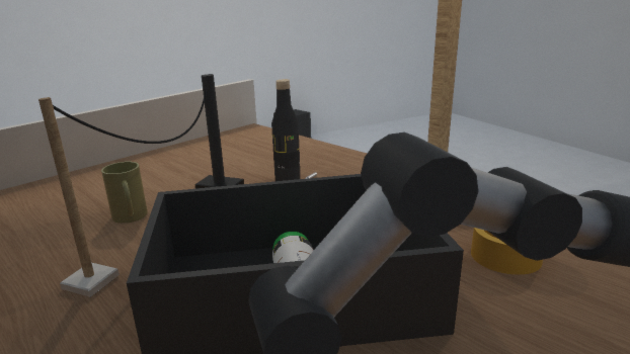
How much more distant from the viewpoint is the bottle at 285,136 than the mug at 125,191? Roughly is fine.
178 mm farther.

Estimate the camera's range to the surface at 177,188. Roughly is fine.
Maybe 1046 mm.

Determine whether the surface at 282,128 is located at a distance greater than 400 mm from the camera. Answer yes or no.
Yes.

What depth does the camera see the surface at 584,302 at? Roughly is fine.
The camera is 646 mm from the surface at 584,302.

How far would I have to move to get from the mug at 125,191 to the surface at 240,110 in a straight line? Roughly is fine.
The distance is about 743 mm.

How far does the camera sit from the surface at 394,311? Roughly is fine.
Roughly 558 mm.

